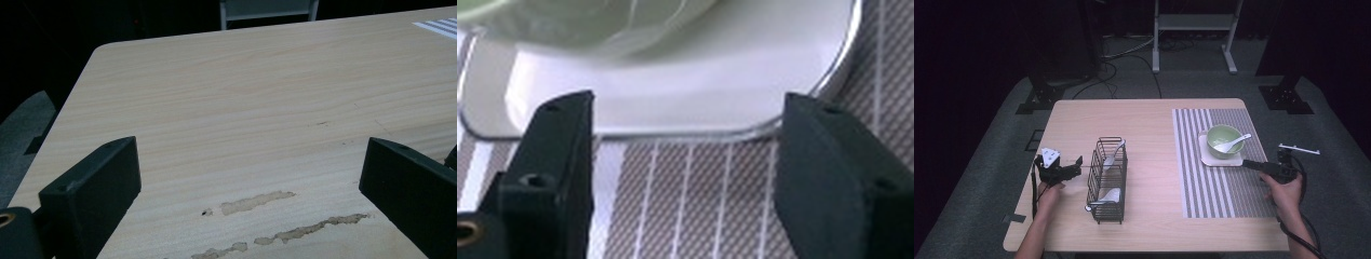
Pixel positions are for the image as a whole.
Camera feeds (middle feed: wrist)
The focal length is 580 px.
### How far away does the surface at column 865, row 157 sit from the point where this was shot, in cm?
It's roughly 8.1 centimeters from the lens.

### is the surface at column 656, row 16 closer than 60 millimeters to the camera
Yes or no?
no

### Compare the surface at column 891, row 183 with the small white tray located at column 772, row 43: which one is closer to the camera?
The surface at column 891, row 183, I think.

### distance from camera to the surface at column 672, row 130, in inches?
I'd estimate 6.6 inches.

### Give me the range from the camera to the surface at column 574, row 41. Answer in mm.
It's 143 millimeters away.

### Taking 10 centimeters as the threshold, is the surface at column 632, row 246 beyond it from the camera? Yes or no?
yes

